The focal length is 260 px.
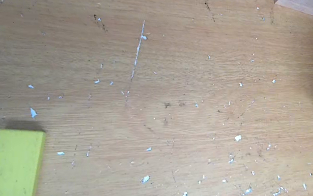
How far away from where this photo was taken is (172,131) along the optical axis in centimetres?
26.9

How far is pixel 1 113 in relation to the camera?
248 mm

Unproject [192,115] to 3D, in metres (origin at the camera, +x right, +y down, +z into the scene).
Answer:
(0.040, 0.017, 0.276)

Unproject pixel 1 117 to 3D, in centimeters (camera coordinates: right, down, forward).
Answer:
(-11.8, 1.4, 24.8)

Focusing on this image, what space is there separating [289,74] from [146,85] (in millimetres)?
180

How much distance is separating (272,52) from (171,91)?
0.14 metres

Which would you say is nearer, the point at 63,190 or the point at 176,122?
the point at 63,190

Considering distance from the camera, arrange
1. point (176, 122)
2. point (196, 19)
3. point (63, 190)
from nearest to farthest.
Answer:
point (63, 190)
point (176, 122)
point (196, 19)

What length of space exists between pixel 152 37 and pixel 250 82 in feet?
0.40

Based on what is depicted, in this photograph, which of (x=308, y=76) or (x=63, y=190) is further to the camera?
(x=308, y=76)

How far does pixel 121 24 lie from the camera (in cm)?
27.8

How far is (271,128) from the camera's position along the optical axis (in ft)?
0.95

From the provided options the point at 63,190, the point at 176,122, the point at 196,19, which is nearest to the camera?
the point at 63,190

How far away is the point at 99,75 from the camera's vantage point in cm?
26.6

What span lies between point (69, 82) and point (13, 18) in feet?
0.22

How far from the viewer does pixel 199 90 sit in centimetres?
28.2

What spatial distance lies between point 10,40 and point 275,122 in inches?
10.72

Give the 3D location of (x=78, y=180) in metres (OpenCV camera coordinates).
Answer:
(-0.062, 0.065, 0.249)

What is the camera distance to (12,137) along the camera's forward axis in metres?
0.23

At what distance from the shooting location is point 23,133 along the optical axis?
0.772 ft

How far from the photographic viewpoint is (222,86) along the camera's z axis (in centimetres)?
28.7

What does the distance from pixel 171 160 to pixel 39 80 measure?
0.13 m

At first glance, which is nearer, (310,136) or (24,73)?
(24,73)
